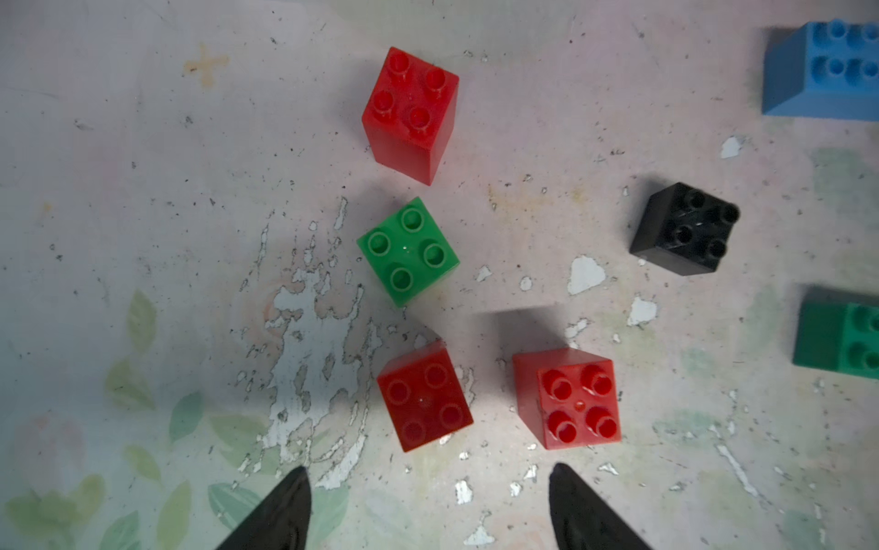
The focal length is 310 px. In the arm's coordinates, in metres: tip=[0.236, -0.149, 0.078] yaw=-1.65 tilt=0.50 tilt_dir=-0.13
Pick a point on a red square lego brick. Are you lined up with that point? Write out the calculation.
Red square lego brick: pixel (419, 384)
Spot straight below the gripper: (428, 429)
Error right in the image ≈ -0.003 m
Error up in the image ≈ 0.016 m
Image right, in the arm's axes = (cos(yaw), sin(yaw)) = (cos(-1.65), sin(-1.65)) = (-0.079, -0.997)
Image up, in the arm's axes = (-sin(yaw), cos(yaw)) = (0.997, -0.079)
Move = error right × image right + error up × image up = -0.003 × (-0.079, -0.997) + 0.016 × (0.997, -0.079) = (0.016, 0.002) m
Goal = tip + move = (0.236, -0.149) + (0.016, 0.002) = (0.252, -0.147) m
Length of the move = √(0.016² + 0.002²) = 0.016 m
Lined up (within 0.02 m)? 0.016 < 0.02, so yes
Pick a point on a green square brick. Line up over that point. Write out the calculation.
Green square brick: pixel (407, 250)
Spot straight below the gripper: (428, 429)
Error right in the image ≈ -0.008 m
Error up in the image ≈ 0.068 m
Image right, in the arm's axes = (cos(yaw), sin(yaw)) = (cos(-1.65), sin(-1.65)) = (-0.079, -0.997)
Image up, in the arm's axes = (-sin(yaw), cos(yaw)) = (0.997, -0.079)
Move = error right × image right + error up × image up = -0.008 × (-0.079, -0.997) + 0.068 × (0.997, -0.079) = (0.068, 0.003) m
Goal = tip + move = (0.236, -0.149) + (0.068, 0.003) = (0.304, -0.146) m
Length of the move = √(0.068² + 0.003²) = 0.068 m
Lined up before the move (within 0.02 m)? 0.068 ≥ 0.02, so no
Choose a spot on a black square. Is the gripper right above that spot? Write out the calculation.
Black square: pixel (688, 222)
Spot straight below the gripper: (428, 429)
Error right in the image ≈ 0.123 m
Error up in the image ≈ 0.082 m
Image right, in the arm's axes = (cos(yaw), sin(yaw)) = (cos(-1.65), sin(-1.65)) = (-0.079, -0.997)
Image up, in the arm's axes = (-sin(yaw), cos(yaw)) = (0.997, -0.079)
Move = error right × image right + error up × image up = 0.123 × (-0.079, -0.997) + 0.082 × (0.997, -0.079) = (0.072, -0.129) m
Goal = tip + move = (0.236, -0.149) + (0.072, -0.129) = (0.308, -0.278) m
Length of the move = √(0.072² + (-0.129)²) = 0.148 m
Lined up (within 0.02 m)? 0.148 ≥ 0.02, so no
